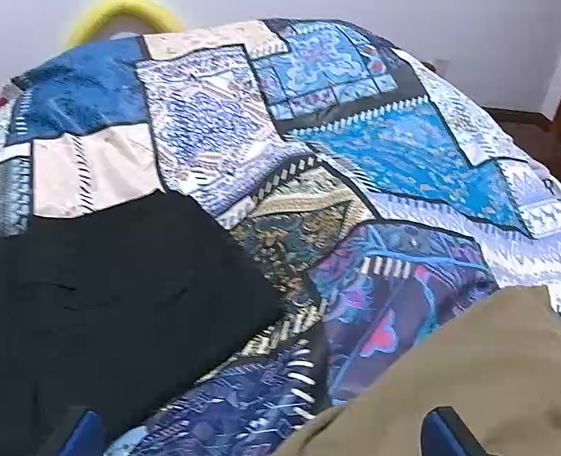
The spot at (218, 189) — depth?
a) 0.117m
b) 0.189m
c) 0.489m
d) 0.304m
c) 0.489m
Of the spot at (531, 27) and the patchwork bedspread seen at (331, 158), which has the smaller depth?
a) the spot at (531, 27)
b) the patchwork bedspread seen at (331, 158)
b) the patchwork bedspread seen at (331, 158)
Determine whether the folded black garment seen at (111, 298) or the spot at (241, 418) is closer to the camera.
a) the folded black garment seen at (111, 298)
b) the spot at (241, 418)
b) the spot at (241, 418)
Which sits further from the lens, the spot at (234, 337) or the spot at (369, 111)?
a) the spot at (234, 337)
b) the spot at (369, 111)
b) the spot at (369, 111)
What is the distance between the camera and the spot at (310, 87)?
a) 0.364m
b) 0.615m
b) 0.615m
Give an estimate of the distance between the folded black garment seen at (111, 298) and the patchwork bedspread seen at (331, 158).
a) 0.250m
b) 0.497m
a) 0.250m
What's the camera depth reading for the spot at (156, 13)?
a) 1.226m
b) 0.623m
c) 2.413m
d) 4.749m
a) 1.226m
